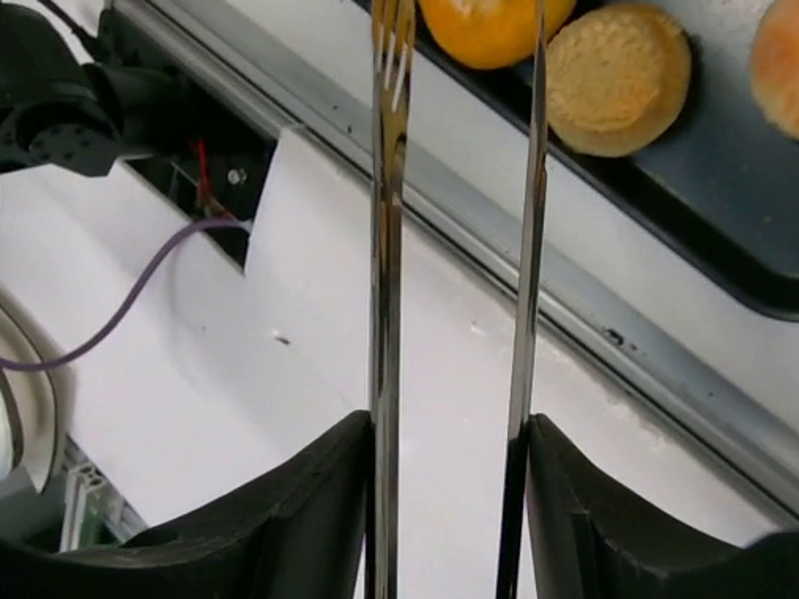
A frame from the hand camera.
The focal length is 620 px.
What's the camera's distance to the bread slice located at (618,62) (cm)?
Approx. 26.4cm.
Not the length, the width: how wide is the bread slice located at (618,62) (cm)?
Approx. 6.2cm.
